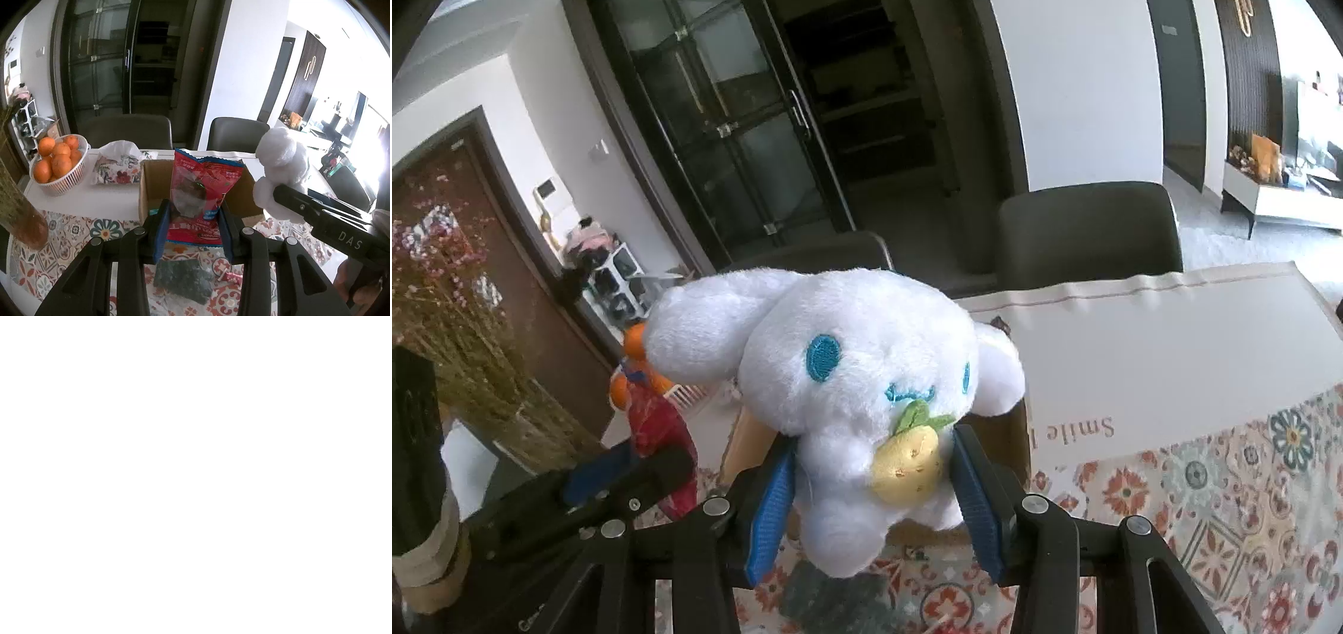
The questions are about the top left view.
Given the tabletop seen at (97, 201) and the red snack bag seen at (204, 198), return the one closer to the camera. It's the red snack bag.
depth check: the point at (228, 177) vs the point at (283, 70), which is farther It would be the point at (283, 70).
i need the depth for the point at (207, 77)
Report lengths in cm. 113.9 cm, roughly.
